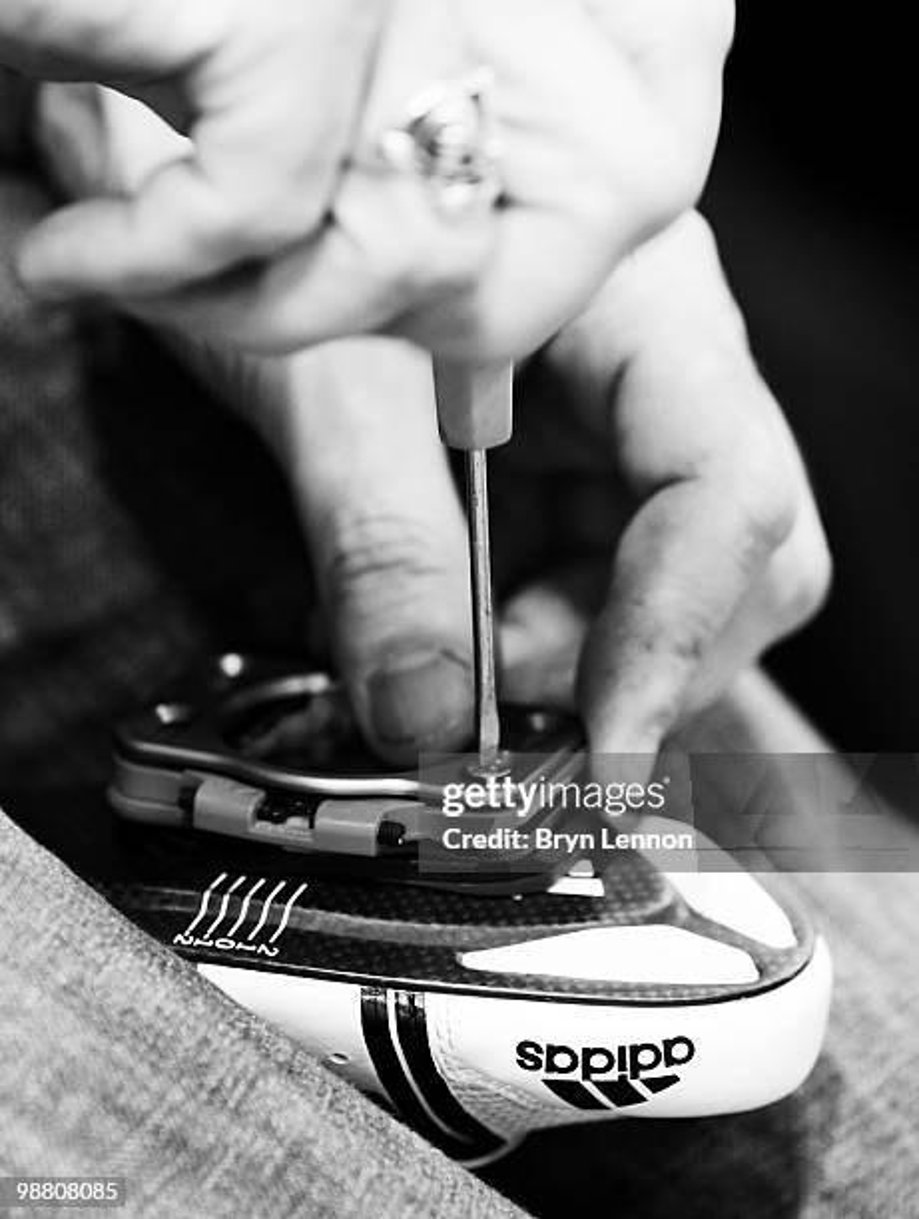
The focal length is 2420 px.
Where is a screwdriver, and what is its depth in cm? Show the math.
Location: (475, 435)
Edge pixels: (471, 367), (491, 773)
Size in pixels = √((491 − 471)² + (773 − 367)²) = 406 px
Real size ≈ 6.9 cm
Distance from the camera = focal length × real size ÷ size in pixels = 2420 × 6.9 ÷ 406 = 41.1 cm
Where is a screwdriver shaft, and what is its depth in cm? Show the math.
Location: (483, 612)
Edge pixels: (475, 449), (491, 771)
Size in pixels = √((491 − 475)² + (771 − 449)²) = 322 px
Real size ≈ 6.1 cm
Distance from the camera = focal length × real size ÷ size in pixels = 2420 × 6.1 ÷ 322 = 45.8 cm
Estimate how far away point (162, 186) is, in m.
0.37
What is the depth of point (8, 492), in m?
0.58
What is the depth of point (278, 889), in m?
0.47
